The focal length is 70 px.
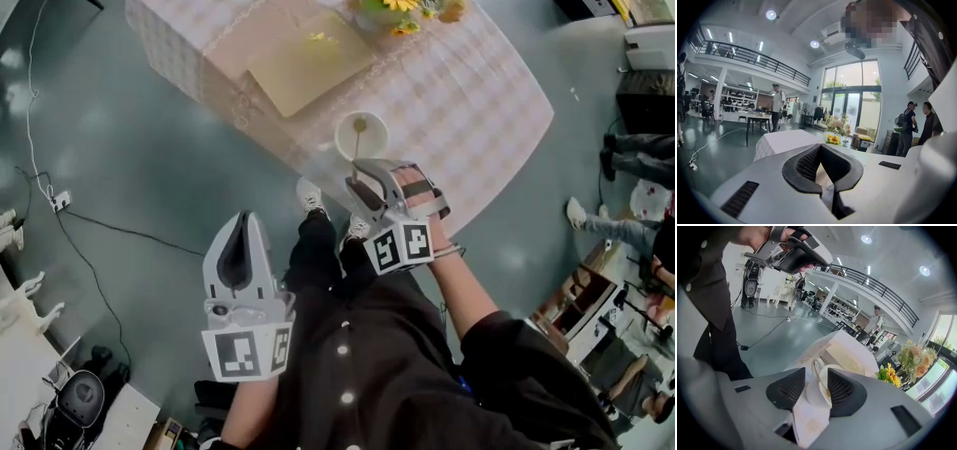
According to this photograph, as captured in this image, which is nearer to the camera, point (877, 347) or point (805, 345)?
point (805, 345)

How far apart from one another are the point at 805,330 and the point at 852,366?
5.795 ft

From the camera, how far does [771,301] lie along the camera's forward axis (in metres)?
2.383

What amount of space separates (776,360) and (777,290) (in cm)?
286.7

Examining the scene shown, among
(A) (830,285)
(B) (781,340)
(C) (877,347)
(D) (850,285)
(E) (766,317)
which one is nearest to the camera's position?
(B) (781,340)

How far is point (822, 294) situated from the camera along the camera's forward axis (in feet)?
15.878

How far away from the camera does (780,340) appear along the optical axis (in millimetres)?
1211

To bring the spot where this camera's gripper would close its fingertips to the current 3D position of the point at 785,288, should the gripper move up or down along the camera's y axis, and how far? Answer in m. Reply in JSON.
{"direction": "up", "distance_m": 2.014}

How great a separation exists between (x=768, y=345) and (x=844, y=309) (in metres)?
4.064

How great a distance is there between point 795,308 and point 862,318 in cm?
670.1

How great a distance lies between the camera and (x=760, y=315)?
1.385 m

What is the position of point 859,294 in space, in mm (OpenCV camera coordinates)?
(2314, -2254, 2860)

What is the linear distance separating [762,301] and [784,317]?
141.1 centimetres

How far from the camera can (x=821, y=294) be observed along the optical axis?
192.25 inches

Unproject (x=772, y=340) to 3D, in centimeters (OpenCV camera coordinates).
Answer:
(-83.1, 7.7, 110.9)

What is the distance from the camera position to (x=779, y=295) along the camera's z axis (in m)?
2.132

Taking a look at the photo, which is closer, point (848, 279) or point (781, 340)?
point (781, 340)

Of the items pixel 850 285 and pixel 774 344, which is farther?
pixel 850 285

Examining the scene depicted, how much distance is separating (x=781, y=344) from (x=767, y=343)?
254mm

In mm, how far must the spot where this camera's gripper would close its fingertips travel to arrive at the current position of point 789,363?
1035

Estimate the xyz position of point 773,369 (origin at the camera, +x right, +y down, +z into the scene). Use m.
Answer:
(-0.609, 0.467, 0.765)

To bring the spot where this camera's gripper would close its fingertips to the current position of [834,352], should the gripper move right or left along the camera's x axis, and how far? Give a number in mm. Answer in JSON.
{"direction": "right", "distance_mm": 82}

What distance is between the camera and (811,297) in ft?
16.515

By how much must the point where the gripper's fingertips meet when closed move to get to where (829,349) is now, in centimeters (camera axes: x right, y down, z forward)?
(5.6, 0.3, 15.6)

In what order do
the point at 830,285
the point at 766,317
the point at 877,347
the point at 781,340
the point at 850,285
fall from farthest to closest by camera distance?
the point at 830,285, the point at 877,347, the point at 850,285, the point at 766,317, the point at 781,340

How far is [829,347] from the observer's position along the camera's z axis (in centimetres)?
28.0

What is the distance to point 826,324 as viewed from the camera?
3.330m
